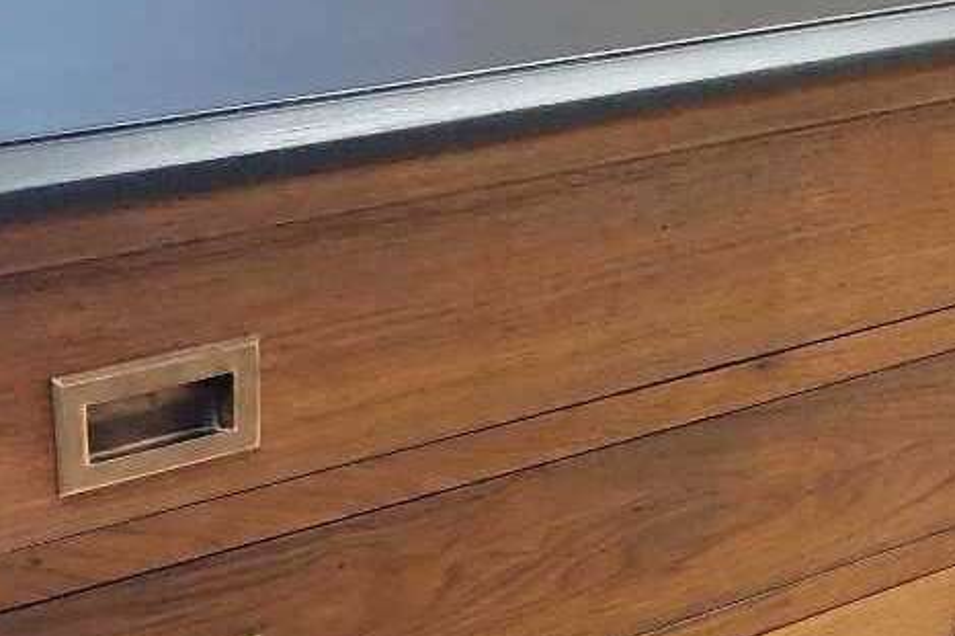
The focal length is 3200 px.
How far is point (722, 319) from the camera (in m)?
1.826
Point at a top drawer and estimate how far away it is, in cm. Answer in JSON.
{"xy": [460, 308], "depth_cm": 168.7}
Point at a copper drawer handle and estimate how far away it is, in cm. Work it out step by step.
Position in the image: (154, 415)
Endpoints: (56, 448), (257, 380)
Apparent size = √((257 - 56)² + (448 - 380)²) = 212 px
Real size ≈ 10.6 cm
Distance = focal length · real size / apparent size = 3200 · 10.6 / 212 = 160.0 cm
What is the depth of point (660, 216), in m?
1.752
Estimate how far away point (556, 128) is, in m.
1.639
